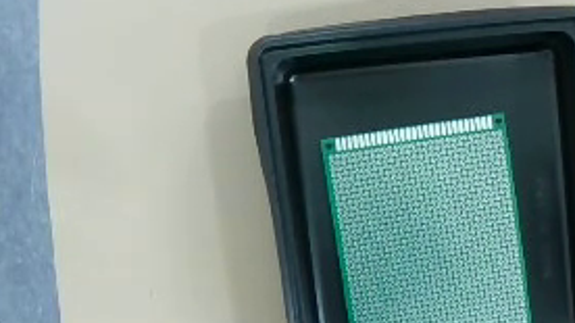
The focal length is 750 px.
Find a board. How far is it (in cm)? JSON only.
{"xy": [430, 263], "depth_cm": 32.4}
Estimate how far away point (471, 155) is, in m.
0.315
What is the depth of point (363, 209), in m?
0.320
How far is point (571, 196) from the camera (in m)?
0.310
